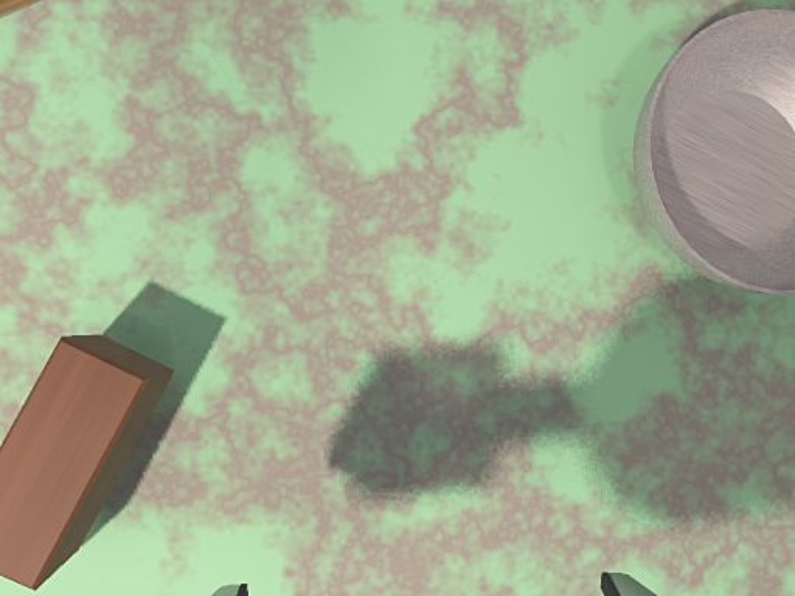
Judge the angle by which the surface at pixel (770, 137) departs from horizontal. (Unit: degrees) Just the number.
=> 0
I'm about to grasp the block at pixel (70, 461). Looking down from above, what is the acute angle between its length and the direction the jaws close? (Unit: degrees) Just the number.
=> 62
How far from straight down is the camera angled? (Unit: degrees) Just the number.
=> 8
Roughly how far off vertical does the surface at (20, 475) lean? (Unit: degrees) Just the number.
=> 90
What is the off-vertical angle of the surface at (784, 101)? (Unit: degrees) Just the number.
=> 58
